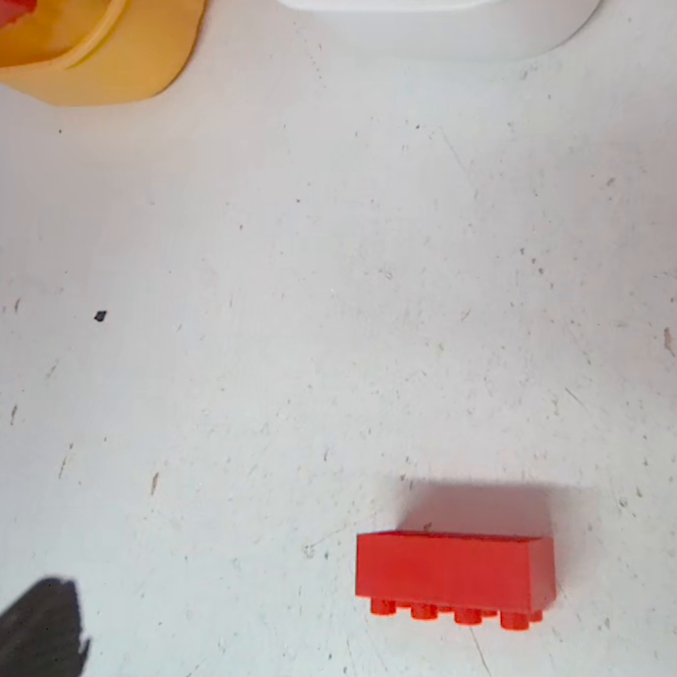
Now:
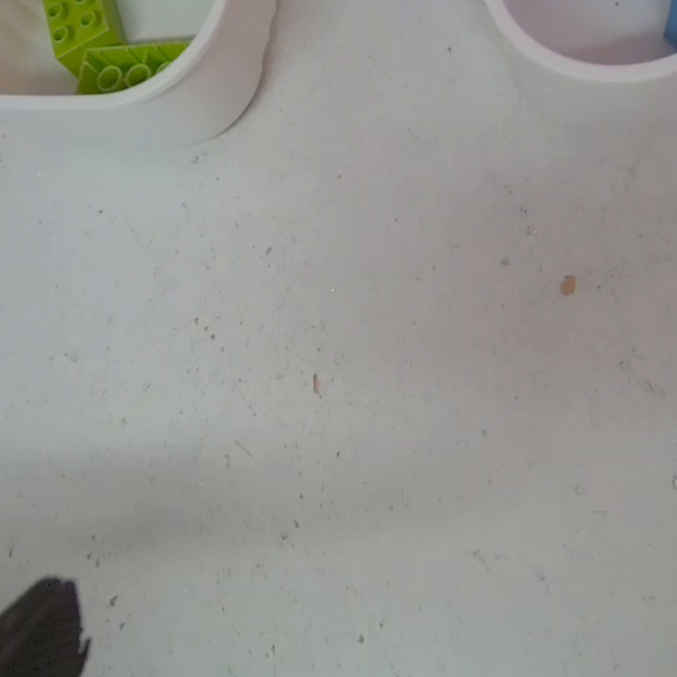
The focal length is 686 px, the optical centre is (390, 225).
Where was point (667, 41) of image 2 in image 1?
out of view
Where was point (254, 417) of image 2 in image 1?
[588, 365]
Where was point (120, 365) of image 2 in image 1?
[438, 288]
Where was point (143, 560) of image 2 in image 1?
[460, 493]
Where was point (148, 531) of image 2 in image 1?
[466, 465]
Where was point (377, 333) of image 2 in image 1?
out of view
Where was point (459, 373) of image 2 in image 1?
out of view
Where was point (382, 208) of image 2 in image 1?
out of view
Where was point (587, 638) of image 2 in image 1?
out of view
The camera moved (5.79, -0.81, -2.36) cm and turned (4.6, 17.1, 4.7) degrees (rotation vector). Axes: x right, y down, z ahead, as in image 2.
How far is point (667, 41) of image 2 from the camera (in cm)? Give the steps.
Match in image 1: out of view, so can't triangulate
Estimated depth ~ 29.5 cm
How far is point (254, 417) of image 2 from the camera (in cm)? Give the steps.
Match in image 1: (588, 365)
Lens distortion: small, but non-square pixels can throw off triangulation
Estimated depth ~ 28.6 cm
